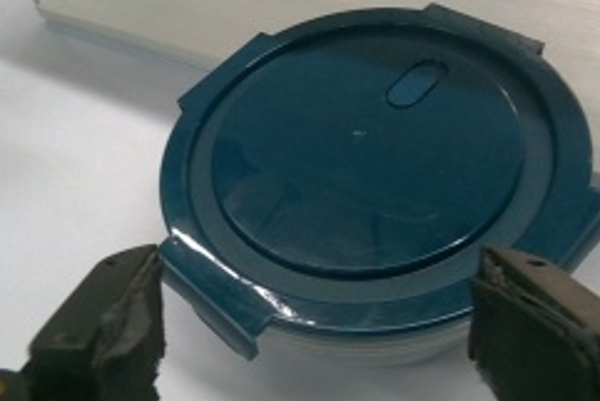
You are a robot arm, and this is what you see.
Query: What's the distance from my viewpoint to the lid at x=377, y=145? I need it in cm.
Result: 18.7 cm
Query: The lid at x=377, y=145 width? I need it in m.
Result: 0.143 m
